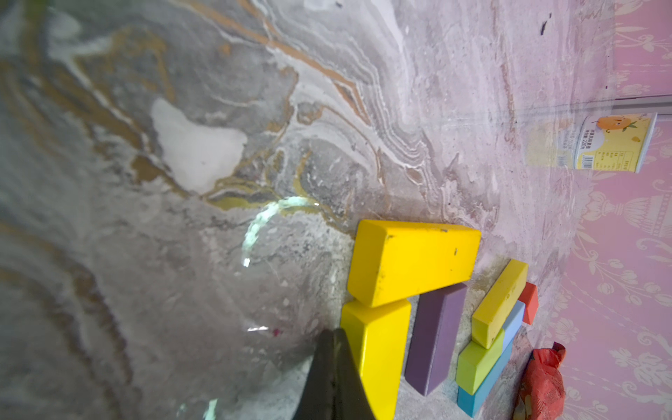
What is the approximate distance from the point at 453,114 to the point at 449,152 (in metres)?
0.019

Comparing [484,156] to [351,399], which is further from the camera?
[484,156]

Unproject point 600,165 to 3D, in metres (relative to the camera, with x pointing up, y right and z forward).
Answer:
(0.056, 0.384, 0.337)

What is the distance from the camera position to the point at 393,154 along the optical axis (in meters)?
0.103

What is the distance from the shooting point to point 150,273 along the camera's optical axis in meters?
0.057

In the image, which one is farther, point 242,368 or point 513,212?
point 513,212

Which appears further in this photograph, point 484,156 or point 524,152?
point 524,152

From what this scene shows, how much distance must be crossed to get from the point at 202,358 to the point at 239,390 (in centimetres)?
2.0

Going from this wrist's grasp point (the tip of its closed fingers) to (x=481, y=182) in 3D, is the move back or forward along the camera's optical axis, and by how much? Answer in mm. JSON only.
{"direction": "forward", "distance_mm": 70}

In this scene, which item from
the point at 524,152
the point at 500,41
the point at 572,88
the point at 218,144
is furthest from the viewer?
the point at 572,88

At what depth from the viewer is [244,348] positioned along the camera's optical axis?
0.251ft

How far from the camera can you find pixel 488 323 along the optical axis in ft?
0.639

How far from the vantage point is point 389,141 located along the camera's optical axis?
100 mm

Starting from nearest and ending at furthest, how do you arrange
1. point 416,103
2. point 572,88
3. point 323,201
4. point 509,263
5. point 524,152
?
1. point 323,201
2. point 416,103
3. point 524,152
4. point 509,263
5. point 572,88

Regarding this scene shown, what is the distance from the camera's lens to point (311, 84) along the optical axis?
73mm

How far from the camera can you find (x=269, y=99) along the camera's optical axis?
6.7 cm

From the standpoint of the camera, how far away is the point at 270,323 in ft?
0.265

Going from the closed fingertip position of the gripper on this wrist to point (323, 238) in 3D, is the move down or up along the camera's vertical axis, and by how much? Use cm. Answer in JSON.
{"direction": "up", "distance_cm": 3.9}

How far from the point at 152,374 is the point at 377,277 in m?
0.071

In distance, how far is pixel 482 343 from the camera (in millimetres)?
205

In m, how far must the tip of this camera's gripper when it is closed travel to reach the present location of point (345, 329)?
0.006

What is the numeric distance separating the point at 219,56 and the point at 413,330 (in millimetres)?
155

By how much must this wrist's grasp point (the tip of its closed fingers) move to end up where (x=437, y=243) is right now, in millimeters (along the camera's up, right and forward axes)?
(34, 49, 16)

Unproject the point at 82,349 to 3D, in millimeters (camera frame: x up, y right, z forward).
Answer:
(-30, -55, 52)

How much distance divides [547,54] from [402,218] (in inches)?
8.35

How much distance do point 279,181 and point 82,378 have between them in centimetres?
6.3

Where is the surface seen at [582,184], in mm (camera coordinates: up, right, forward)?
(38, 473, 445)
